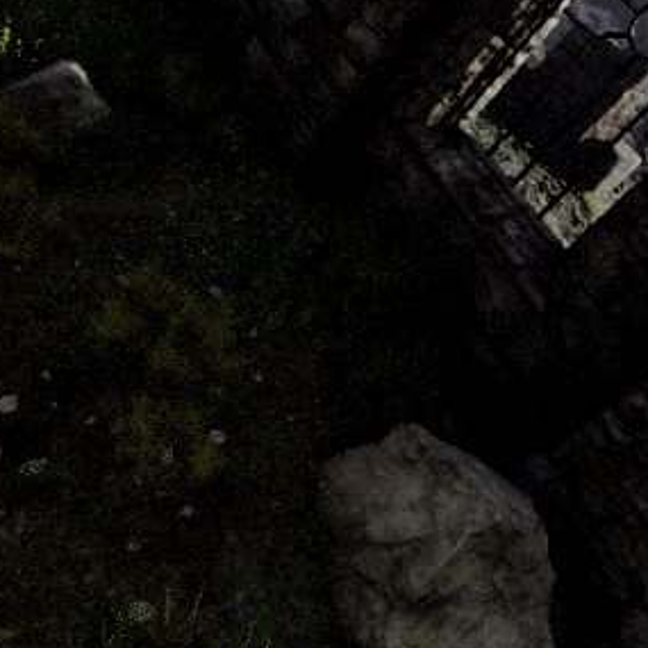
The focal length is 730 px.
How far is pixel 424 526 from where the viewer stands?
179 inches

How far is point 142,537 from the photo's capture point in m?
4.18

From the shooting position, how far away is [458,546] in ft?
14.6

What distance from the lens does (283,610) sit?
4.27m

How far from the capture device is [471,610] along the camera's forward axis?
15.0 ft

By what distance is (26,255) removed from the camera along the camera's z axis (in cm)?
496

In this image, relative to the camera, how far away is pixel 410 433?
485cm

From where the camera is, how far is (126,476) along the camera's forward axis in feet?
14.2

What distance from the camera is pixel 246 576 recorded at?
429 cm
